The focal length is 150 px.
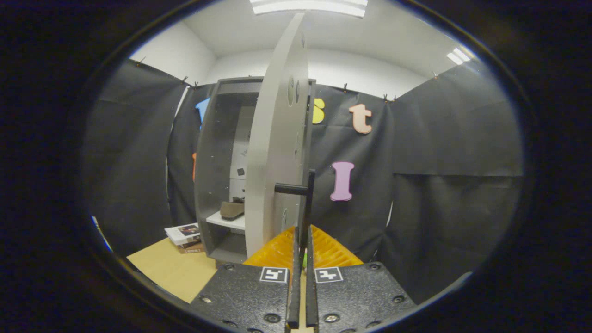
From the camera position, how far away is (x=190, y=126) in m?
0.609

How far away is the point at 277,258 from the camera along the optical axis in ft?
0.252
